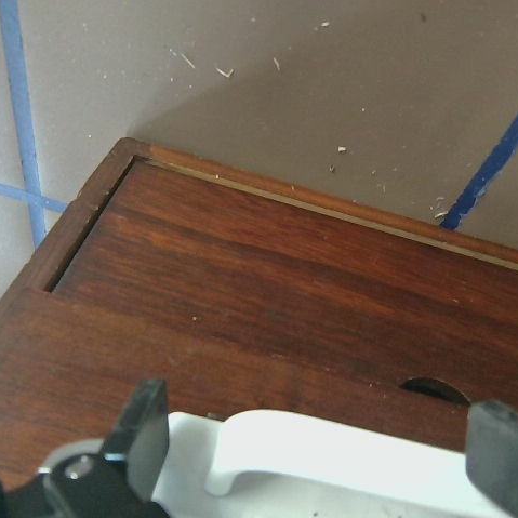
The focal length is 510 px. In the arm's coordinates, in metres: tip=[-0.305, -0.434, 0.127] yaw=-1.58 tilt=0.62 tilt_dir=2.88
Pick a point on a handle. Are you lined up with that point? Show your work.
Handle: at (306, 454)
Going straight down, the gripper lands at: (354, 147)
Gap right in the image ~ -0.002 m
Gap up in the image ~ -0.027 m
Image right, in the arm's axes = (cos(yaw), sin(yaw)) = (cos(-1.58), sin(-1.58)) = (-0.009, -1.000)
Image up, in the arm's axes = (-sin(yaw), cos(yaw)) = (1.000, -0.009)
Move = gap right * image right + gap up * image up = -0.002 * (-0.009, -1.000) + (-0.027) * (1.000, -0.009) = (-0.027, 0.002) m
Goal = tip + move = (-0.305, -0.434) + (-0.027, 0.002) = (-0.332, -0.432) m
Length of the move = sqrt((-0.027)**2 + 0.002**2) = 0.027 m
Lined up (within 0.02 m)? 0.027 >= 0.02, so no
